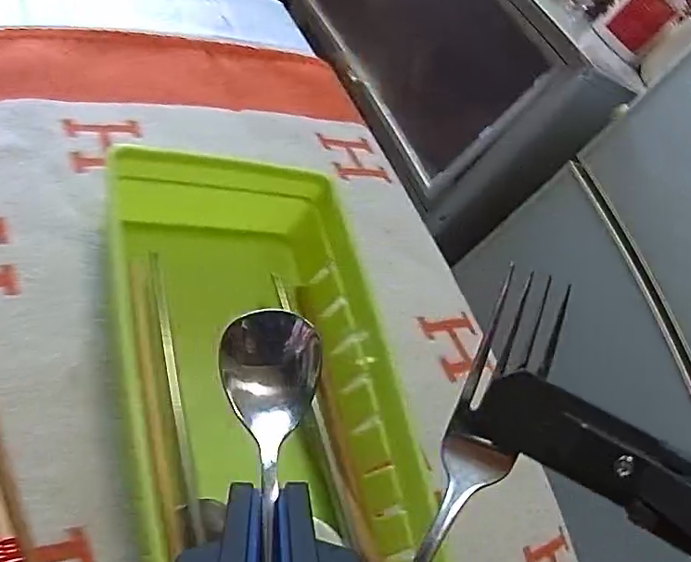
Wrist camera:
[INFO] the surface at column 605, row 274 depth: 654 millimeters
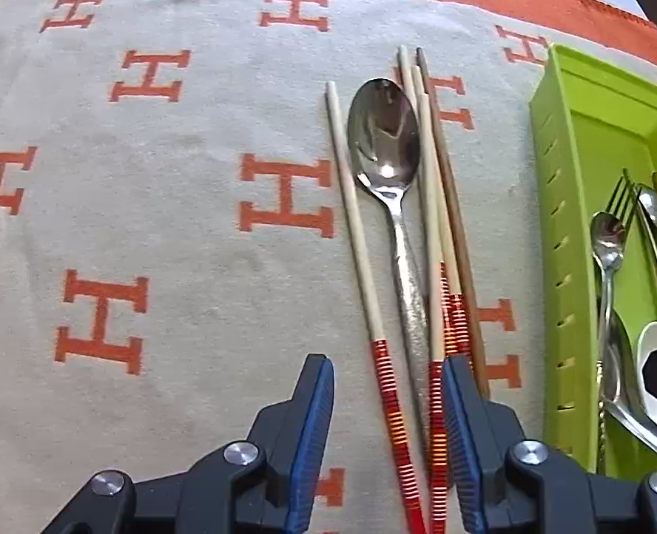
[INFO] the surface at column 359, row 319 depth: 206 millimeters
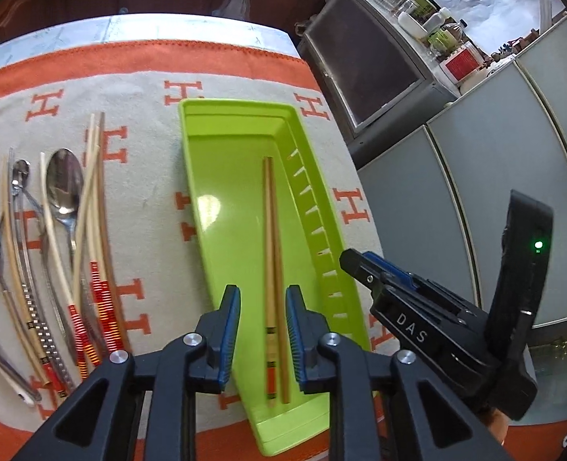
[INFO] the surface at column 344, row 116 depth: 732 millimeters
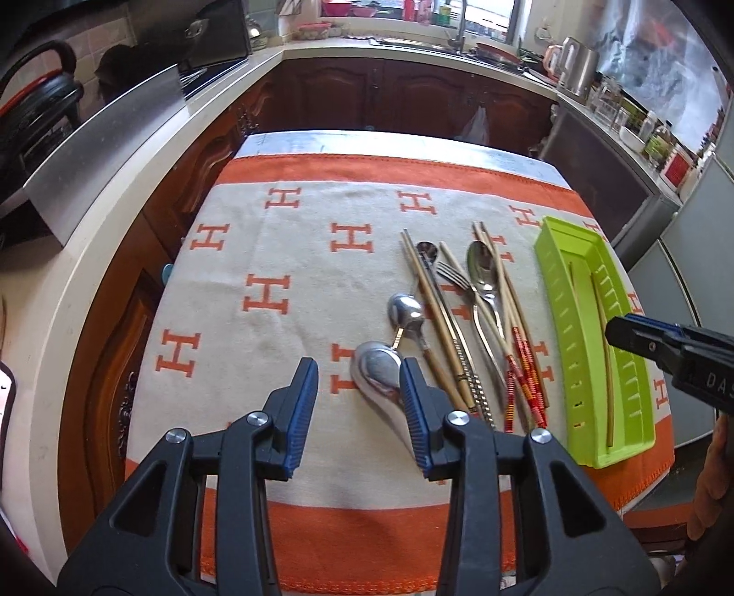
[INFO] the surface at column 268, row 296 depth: 266 millimeters
